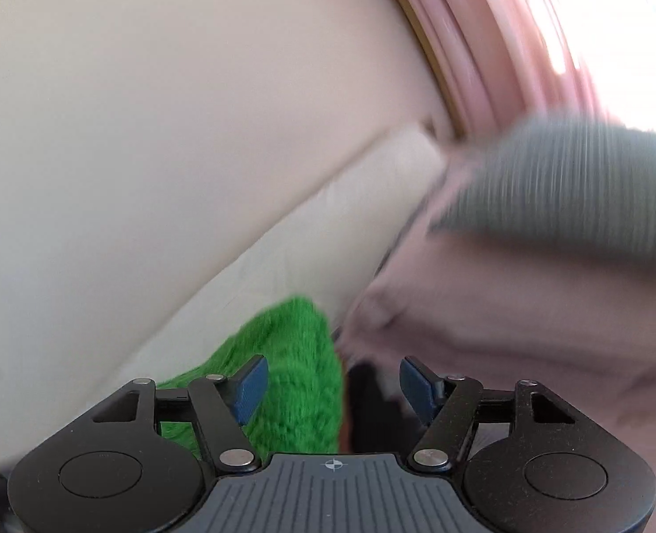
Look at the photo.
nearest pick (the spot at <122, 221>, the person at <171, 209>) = Can't see any person
camera-to-spot at <476, 294> distance (inches) = 14.3
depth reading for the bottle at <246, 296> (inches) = Not in this picture
grey ribbed pillow position in the image = <577, 176>
